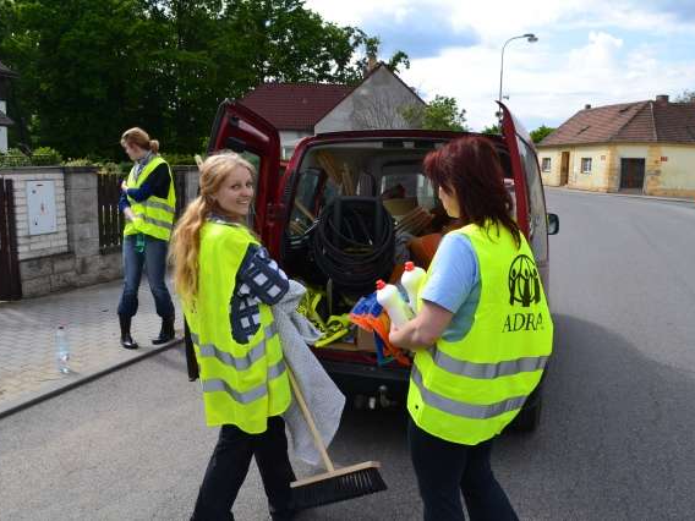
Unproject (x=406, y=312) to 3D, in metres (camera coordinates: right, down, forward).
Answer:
(0.22, 0.19, 2.27)

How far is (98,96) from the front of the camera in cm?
3288

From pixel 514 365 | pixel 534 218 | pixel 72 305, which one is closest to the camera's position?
pixel 514 365

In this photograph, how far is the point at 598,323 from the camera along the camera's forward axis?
268 inches

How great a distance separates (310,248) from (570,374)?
2389 mm

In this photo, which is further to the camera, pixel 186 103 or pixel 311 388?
pixel 186 103

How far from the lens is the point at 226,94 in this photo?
37447 mm

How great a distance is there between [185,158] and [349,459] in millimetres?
11355

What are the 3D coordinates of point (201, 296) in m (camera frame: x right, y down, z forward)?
(-0.58, 0.14, 2.51)

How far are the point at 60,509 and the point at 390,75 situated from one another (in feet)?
117

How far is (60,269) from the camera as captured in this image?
7.81 metres

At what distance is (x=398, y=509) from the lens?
3119mm

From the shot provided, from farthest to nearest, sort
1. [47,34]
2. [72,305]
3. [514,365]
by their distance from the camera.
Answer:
1. [47,34]
2. [72,305]
3. [514,365]

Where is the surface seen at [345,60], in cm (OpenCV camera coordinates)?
(-16, -1733, 5429)

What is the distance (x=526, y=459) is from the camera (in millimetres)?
3677

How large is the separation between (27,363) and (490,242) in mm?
4495

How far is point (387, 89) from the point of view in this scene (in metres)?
36.5

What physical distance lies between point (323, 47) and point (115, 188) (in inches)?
1831

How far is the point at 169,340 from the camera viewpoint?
5.89m

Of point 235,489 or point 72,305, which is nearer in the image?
point 235,489

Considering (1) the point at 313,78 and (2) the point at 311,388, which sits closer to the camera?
(2) the point at 311,388

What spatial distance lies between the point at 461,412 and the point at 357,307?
0.74m

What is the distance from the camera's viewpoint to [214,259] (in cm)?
245
